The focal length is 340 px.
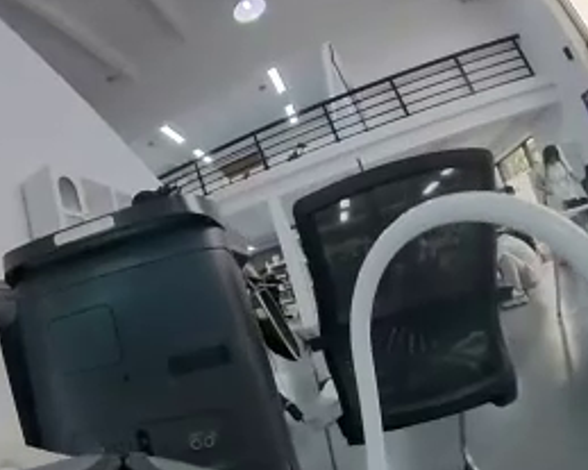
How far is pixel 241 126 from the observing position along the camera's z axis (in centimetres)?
665.4

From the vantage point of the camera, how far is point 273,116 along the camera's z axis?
263.87 inches

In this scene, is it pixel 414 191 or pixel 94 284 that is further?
pixel 414 191

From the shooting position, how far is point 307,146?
19.856ft

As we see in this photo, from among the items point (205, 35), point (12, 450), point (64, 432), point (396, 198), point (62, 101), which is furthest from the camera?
point (205, 35)

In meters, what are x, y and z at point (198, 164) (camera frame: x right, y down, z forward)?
(-1.683, -1.342, 6.300)

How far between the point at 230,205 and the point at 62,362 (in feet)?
17.167

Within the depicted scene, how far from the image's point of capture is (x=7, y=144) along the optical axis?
168.6cm

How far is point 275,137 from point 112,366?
19.053 ft

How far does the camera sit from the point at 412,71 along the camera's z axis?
18.266 feet

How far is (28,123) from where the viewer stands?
1.948 metres

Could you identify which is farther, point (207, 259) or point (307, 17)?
point (307, 17)

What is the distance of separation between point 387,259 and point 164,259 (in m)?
0.493

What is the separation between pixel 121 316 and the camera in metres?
0.591

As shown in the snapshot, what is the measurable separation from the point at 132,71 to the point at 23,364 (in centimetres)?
622.6

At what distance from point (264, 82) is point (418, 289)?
6191 millimetres

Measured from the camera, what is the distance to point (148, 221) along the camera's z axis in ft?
1.966

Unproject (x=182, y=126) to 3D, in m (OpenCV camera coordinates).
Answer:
(-1.973, -2.135, 6.336)

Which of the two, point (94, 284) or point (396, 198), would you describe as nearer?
point (94, 284)

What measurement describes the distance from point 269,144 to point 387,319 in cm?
573.6

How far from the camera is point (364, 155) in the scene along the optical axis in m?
5.568

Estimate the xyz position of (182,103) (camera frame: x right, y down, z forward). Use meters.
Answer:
(-1.870, -2.483, 6.073)

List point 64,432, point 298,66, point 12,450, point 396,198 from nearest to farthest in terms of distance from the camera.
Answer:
point 12,450 → point 64,432 → point 396,198 → point 298,66
